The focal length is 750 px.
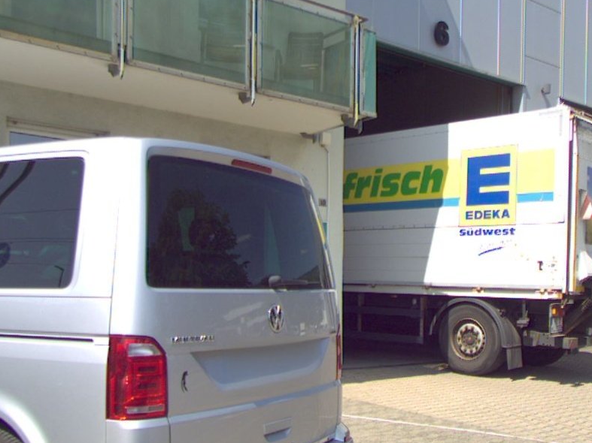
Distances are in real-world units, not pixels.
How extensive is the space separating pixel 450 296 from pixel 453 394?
2.91 meters

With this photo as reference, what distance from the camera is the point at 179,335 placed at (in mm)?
2977

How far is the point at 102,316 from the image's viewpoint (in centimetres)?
289

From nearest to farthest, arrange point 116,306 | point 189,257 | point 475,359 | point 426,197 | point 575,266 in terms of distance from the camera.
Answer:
point 116,306, point 189,257, point 575,266, point 475,359, point 426,197

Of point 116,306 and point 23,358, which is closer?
point 116,306

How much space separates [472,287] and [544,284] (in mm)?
1137

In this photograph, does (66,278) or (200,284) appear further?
(200,284)

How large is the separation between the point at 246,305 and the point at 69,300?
2.50 ft

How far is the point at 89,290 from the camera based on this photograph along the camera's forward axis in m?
2.99

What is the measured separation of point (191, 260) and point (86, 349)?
21.5 inches

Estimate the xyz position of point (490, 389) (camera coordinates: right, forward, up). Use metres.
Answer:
(2.52, 9.51, -2.10)

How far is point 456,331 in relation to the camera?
1097 cm

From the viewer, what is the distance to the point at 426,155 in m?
11.4

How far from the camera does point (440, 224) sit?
1116cm

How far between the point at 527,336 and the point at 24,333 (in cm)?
856

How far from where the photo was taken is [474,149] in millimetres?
10848

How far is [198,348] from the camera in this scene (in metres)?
3.03

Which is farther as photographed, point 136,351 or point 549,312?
point 549,312

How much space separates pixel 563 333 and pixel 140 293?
833 centimetres

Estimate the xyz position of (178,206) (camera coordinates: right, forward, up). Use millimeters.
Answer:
(-488, 3126, 56)

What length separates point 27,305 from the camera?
310 centimetres

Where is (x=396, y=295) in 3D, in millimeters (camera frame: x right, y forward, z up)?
(1594, 11751, -1134)

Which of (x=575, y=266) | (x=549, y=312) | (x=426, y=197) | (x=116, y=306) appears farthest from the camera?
(x=549, y=312)
